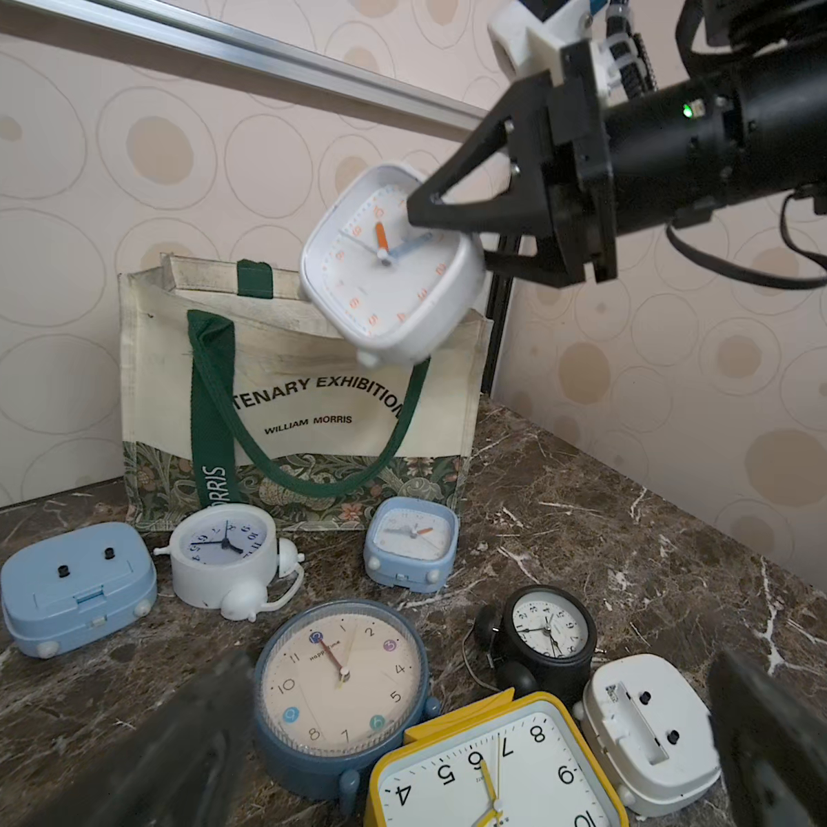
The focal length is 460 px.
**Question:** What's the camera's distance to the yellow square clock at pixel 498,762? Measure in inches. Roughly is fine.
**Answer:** That's 12 in.

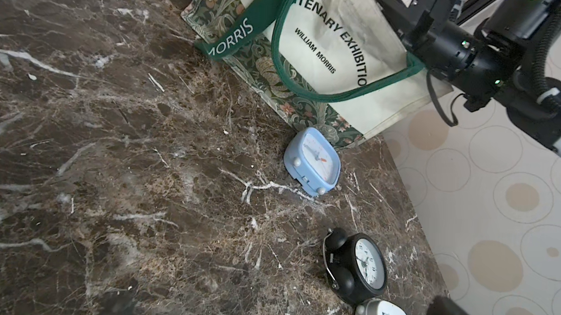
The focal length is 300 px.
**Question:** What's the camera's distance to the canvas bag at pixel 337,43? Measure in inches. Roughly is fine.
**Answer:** That's 15 in.

